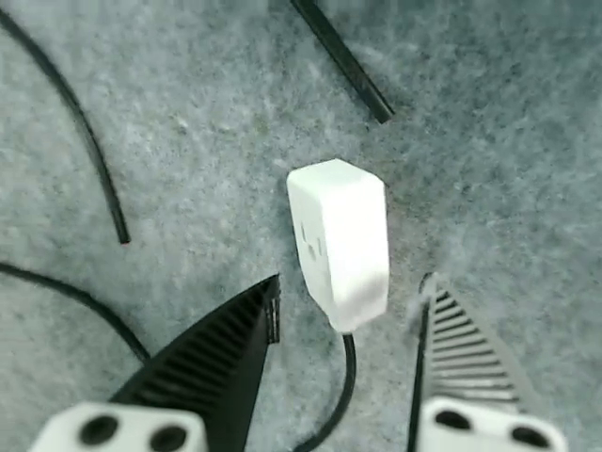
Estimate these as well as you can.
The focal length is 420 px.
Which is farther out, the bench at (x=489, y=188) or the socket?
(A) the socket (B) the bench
B
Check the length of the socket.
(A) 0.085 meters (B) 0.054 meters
B
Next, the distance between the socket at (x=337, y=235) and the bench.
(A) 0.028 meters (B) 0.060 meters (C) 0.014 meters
B
